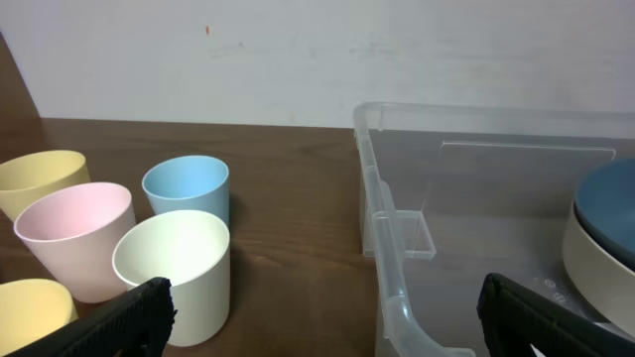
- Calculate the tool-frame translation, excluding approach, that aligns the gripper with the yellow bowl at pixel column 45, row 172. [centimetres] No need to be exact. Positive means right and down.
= (-28, 7)
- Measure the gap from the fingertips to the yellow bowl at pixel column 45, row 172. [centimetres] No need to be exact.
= 37
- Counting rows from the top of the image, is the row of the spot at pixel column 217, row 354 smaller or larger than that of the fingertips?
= larger
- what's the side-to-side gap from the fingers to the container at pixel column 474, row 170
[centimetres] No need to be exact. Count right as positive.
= 17
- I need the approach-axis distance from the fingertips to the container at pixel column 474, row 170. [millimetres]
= 252
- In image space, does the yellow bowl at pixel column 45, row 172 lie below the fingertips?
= no
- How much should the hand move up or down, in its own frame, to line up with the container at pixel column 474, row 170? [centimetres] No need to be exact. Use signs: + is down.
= 7
